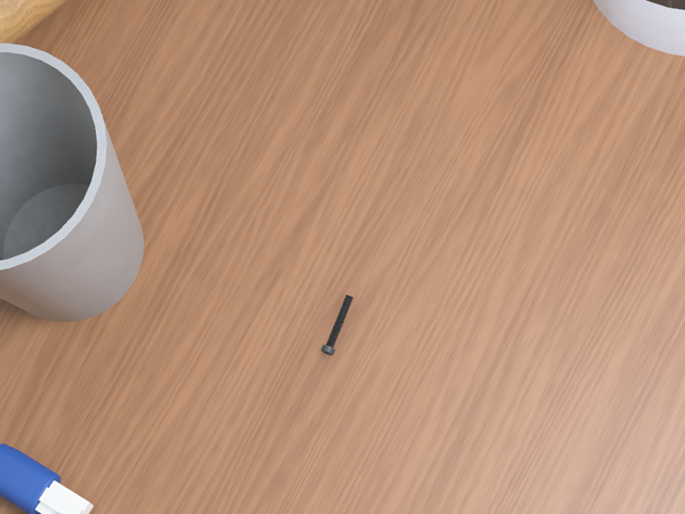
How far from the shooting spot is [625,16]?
74.1 centimetres

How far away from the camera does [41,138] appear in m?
0.73

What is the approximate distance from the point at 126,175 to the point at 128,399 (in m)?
0.08

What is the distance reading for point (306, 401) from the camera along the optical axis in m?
0.73

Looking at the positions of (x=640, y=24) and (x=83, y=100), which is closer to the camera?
(x=83, y=100)

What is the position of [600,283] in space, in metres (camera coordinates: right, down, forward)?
(0.088, 0.009, 0.731)

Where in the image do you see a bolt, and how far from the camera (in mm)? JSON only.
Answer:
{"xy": [337, 326], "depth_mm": 736}

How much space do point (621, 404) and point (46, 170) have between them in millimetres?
217

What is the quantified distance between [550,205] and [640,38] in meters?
0.07

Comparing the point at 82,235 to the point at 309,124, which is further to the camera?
the point at 309,124

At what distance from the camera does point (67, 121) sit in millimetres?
715

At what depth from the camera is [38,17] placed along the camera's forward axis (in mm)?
776

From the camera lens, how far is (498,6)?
2.514 feet

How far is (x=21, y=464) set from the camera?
0.73 m

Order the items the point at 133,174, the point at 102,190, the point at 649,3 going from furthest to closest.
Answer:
the point at 133,174
the point at 649,3
the point at 102,190

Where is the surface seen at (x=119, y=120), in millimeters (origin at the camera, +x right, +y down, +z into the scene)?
(-81, -49, 774)

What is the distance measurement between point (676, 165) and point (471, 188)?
7.1cm

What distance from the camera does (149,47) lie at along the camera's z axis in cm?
78.1
